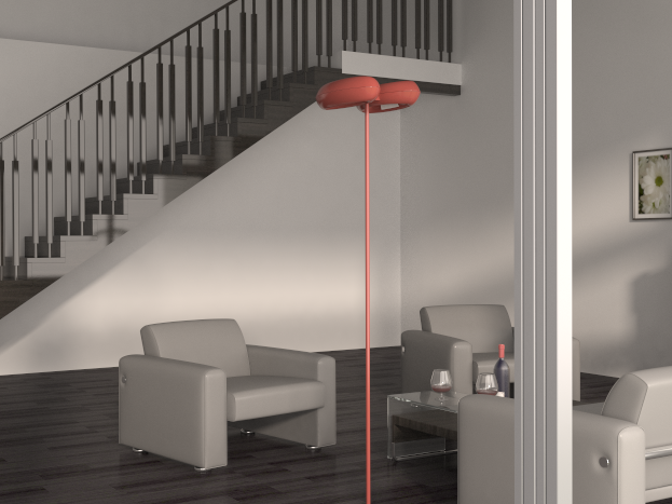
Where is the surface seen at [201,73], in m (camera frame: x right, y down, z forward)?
(-1.18, -1.56, 8.32)

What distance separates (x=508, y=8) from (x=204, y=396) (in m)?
6.06

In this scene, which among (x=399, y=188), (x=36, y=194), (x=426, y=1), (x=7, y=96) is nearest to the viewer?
(x=36, y=194)

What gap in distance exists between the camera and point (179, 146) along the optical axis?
8.88 m

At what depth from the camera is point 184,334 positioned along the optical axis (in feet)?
18.1

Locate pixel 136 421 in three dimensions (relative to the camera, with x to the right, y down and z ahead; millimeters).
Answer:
(-1106, 940, 5232)

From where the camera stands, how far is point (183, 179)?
8230mm

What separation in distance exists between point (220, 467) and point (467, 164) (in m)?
5.71

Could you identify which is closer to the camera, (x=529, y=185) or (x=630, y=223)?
(x=529, y=185)

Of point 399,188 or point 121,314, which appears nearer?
point 121,314

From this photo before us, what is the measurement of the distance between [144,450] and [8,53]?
15.2 feet

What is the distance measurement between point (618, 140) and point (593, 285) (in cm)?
128

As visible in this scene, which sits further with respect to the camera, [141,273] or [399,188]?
[399,188]

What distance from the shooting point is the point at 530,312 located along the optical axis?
2620 mm

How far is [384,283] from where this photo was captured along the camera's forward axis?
10739 mm

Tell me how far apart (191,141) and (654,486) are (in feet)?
19.2

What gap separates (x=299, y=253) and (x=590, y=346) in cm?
309

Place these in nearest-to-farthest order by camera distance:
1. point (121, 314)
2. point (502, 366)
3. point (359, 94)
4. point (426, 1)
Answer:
1. point (359, 94)
2. point (502, 366)
3. point (121, 314)
4. point (426, 1)

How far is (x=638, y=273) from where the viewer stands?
27.2 feet

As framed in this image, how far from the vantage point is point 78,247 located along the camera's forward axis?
7685 millimetres

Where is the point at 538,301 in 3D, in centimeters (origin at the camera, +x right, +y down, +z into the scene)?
(54, 13, 260)

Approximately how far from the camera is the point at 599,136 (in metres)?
8.60

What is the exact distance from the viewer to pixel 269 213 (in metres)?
9.87
